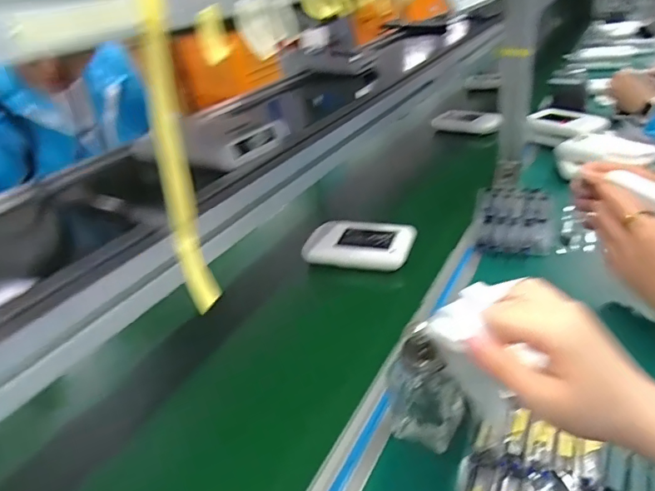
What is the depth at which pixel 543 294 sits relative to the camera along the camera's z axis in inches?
11.46

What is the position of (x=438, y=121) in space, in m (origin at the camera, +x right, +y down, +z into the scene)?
(0.257, -0.285, 1.119)

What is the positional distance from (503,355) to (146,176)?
1.427ft

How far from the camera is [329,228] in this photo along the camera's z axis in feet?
2.49

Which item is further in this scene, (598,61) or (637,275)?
(598,61)

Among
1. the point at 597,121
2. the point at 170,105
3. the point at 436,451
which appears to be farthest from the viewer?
the point at 597,121

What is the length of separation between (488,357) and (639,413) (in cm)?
8.8

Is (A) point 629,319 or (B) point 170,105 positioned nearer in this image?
(B) point 170,105

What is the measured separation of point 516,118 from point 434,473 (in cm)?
60.8

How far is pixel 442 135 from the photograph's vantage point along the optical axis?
112.0cm

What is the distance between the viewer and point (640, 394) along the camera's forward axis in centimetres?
27.1

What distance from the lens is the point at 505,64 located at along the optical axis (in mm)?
763

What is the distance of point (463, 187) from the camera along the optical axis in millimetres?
1099

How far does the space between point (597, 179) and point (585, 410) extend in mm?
324

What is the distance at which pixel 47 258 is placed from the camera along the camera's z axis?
1.820ft

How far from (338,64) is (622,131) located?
55.7 cm

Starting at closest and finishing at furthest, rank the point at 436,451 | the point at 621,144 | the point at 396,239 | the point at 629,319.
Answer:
the point at 436,451 → the point at 629,319 → the point at 396,239 → the point at 621,144

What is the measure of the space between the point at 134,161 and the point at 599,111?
101.7 centimetres

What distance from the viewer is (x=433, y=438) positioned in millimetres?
426

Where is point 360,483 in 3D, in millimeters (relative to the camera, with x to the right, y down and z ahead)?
(29, 201, 415)

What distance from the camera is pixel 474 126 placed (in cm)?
104.1

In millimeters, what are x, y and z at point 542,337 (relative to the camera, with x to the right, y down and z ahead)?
(121, 52, 268)
